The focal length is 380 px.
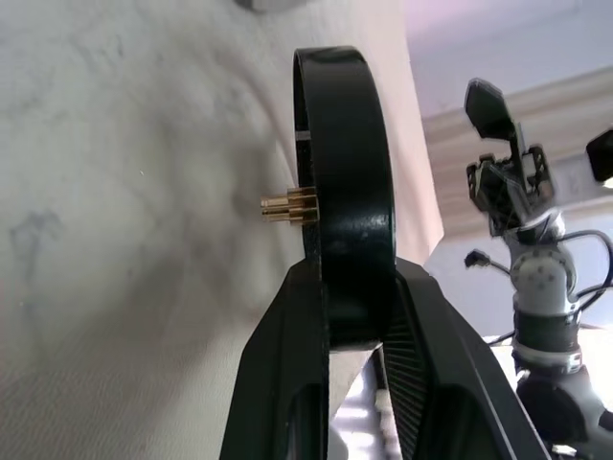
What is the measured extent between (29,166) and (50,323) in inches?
1.40

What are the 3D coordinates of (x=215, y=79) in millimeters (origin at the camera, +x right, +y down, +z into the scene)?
(-36, -62, 151)

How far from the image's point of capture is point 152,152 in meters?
0.117

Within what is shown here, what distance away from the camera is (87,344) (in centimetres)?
8.9

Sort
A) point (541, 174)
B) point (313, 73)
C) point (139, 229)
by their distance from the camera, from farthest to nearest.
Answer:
1. point (541, 174)
2. point (139, 229)
3. point (313, 73)

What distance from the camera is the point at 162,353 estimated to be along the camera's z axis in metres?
0.105

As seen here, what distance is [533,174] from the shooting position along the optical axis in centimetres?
31.4

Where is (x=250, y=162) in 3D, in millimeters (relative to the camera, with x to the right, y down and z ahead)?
(-24, -30, 164)

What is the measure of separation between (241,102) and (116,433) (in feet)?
0.428

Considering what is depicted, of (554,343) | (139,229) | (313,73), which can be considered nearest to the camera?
(313,73)

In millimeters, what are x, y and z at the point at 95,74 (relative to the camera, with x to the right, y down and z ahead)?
(-58, -44, 103)

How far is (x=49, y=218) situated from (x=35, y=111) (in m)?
0.025

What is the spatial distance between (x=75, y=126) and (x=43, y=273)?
3.8 centimetres

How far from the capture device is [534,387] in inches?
15.05

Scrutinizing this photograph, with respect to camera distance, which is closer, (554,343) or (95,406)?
(95,406)

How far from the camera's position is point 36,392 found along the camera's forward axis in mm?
79

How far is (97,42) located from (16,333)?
80mm

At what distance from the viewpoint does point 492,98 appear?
0.298m

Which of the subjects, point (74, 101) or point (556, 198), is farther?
point (556, 198)

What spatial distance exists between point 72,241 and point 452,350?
86mm

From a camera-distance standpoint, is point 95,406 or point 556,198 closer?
point 95,406

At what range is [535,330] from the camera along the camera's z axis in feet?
1.240

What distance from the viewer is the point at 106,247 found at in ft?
0.319
